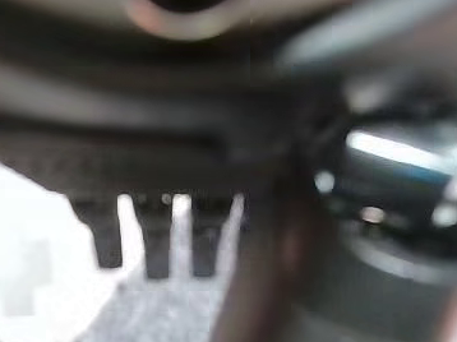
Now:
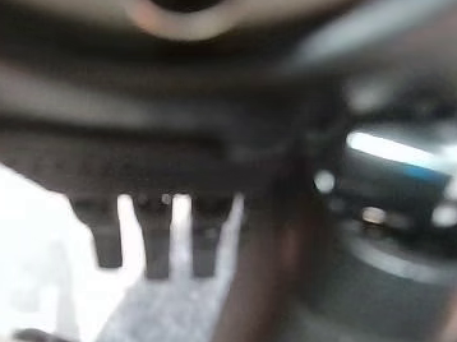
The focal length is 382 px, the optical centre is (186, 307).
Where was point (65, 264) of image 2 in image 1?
[38, 278]
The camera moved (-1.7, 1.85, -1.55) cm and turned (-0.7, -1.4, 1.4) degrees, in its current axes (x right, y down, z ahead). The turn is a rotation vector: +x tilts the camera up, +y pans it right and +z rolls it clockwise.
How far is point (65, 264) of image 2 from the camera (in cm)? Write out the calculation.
Match in image 1: (38, 278)
Lens distortion: small
Without the rotation = (38, 278) rotated by (0.7, 1.4, -1.4) degrees = (48, 277)
Shift in x = 48 - 65 = -17 px
Pixels from centre = 48 - 186 = -138 px
Depth = (focal length * move right - pixels from centre * move ahead) / shift = (382 * (-1.7) - (-138) * (-1.55)) / (-17) = (-649.4 - 213.9) / (-17) = -863.3 / (-17) = 50.8 cm
